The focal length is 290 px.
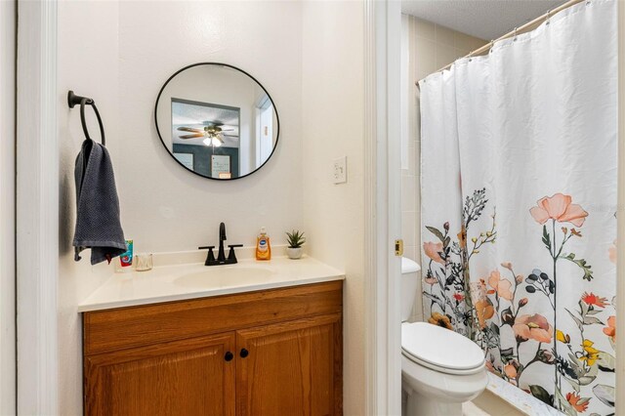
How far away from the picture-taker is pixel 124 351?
965 mm

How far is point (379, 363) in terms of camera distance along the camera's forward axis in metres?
1.05

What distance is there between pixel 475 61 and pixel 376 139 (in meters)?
1.20

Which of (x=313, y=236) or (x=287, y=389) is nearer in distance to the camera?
(x=287, y=389)

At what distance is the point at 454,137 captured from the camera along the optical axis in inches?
71.2

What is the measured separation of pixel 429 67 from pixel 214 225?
1750 millimetres

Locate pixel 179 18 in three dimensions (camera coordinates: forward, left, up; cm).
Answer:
(146, 68, 97)

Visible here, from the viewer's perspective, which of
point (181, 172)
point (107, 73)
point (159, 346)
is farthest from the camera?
point (181, 172)

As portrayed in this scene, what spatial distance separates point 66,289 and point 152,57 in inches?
45.7

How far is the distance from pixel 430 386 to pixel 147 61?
1.97 metres

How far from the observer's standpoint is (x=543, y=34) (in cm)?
138

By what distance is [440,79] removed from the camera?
6.05 ft

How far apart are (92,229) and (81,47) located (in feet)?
2.00

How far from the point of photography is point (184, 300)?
102 centimetres

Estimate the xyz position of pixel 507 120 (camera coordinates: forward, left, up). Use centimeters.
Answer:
(153, -104, 47)

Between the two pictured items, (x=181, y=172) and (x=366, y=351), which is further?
(x=181, y=172)

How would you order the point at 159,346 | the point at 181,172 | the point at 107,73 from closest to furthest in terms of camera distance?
the point at 159,346, the point at 107,73, the point at 181,172

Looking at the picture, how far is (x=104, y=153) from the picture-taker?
91cm

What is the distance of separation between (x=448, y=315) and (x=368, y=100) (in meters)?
1.55

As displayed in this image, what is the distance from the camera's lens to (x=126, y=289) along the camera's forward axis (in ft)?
3.52

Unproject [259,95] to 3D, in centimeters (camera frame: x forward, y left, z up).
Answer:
(161, 30, 63)

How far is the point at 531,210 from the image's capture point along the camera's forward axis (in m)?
1.44

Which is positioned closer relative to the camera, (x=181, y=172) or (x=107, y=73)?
(x=107, y=73)
